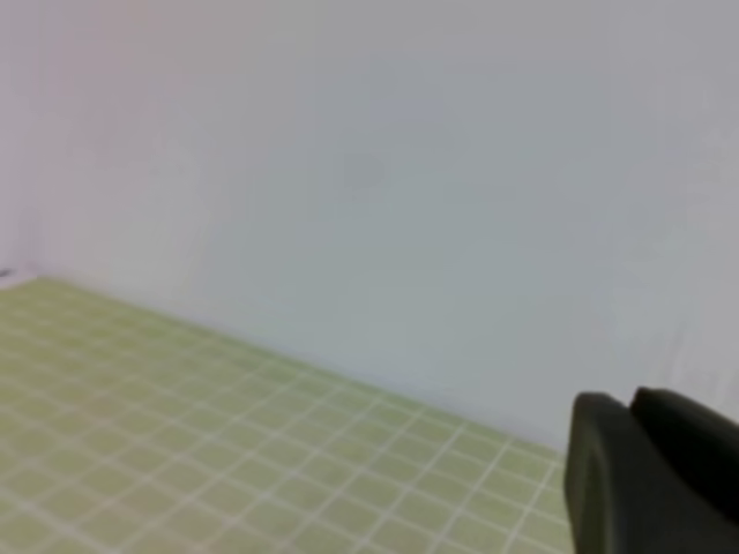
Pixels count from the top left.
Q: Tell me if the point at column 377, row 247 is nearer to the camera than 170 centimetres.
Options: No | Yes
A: Yes
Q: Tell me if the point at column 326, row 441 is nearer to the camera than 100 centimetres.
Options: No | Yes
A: Yes
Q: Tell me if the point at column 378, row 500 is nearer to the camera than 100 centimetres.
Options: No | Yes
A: Yes
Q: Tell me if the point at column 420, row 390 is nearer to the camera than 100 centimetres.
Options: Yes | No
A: Yes
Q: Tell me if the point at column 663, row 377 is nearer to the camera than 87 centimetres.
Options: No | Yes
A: Yes
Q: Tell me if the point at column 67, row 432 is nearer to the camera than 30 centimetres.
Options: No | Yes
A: No
